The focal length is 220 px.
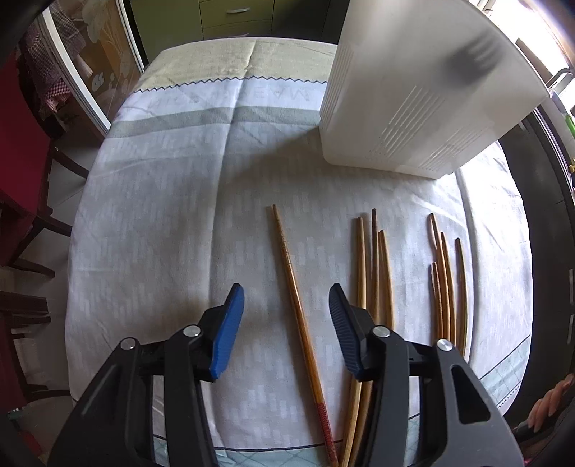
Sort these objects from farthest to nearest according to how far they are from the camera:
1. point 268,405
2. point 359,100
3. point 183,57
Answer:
point 183,57
point 268,405
point 359,100

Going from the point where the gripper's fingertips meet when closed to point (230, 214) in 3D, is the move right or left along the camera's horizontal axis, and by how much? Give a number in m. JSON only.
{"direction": "left", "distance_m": 0.038}

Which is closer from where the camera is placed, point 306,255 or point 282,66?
point 306,255

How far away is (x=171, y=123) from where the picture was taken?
169mm

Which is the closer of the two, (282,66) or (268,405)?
(268,405)

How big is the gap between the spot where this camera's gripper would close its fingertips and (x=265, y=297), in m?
0.017

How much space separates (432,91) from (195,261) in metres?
0.179

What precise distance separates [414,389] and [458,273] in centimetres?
11.2

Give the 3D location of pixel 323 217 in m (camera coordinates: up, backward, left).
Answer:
(0.013, -0.158, -0.028)

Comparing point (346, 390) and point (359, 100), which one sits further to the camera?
point (346, 390)

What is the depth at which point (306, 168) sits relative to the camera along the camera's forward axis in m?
0.167

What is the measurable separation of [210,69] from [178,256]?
0.214 metres

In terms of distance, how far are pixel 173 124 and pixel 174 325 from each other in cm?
17.2

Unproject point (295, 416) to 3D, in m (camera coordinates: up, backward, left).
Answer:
(-0.130, -0.119, -0.007)

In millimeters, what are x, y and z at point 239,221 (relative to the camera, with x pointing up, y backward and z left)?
(10, -151, 31)

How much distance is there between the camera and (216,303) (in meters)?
0.136

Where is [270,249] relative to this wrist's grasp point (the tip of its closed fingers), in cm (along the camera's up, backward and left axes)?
(2.5, -1.8, 1.0)

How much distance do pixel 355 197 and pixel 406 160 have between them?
0.055 m

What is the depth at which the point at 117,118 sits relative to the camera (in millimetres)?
165

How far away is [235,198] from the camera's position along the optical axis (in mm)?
155

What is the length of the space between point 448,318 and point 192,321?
203 millimetres

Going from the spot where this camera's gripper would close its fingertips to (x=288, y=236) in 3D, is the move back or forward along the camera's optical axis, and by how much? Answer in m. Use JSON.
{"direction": "forward", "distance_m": 0.021}

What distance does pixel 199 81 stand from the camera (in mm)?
187

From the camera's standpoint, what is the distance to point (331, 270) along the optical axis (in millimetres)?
148

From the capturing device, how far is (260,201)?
156 mm

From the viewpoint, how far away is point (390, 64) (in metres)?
0.070

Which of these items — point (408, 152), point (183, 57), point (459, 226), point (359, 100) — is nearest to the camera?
point (359, 100)
